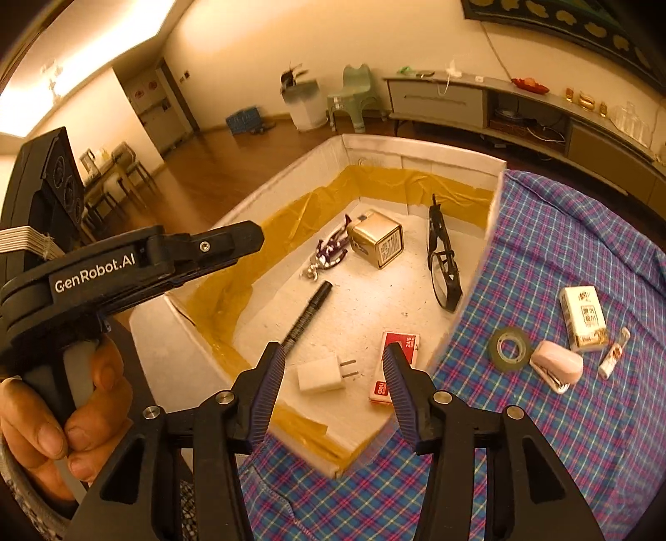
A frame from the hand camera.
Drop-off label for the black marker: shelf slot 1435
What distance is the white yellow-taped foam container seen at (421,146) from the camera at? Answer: 25.7 centimeters
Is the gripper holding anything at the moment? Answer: No, its jaws are open and not holding anything.
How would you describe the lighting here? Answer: Warm, yellowish indoor lighting
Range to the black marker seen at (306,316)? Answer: 27.6 centimeters
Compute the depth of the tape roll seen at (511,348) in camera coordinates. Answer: 20.7 centimeters
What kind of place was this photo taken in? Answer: A living room in a home
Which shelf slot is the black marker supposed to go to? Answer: The black marker should go to shelf slot 1435.
